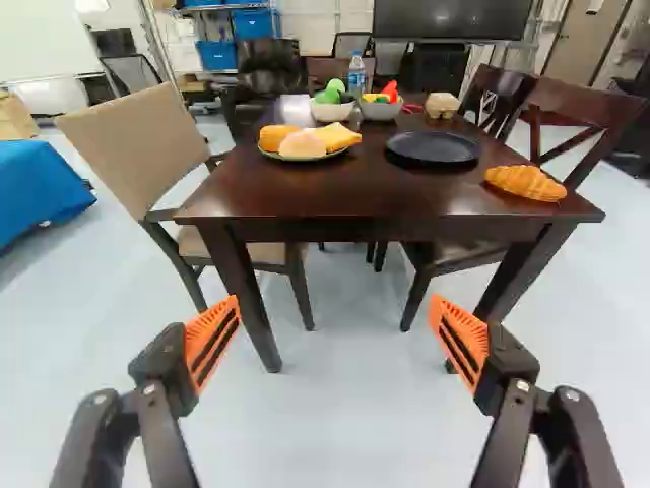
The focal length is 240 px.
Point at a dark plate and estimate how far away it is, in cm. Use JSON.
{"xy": [437, 149], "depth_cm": 66.7}
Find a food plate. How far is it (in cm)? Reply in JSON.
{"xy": [339, 151], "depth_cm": 63.4}
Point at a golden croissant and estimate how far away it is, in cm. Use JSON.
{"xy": [524, 180], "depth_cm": 45.9}
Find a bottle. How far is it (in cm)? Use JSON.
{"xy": [358, 70], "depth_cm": 89.2}
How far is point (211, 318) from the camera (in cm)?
14.7
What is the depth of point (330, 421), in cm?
78.4
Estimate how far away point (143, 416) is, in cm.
9.5
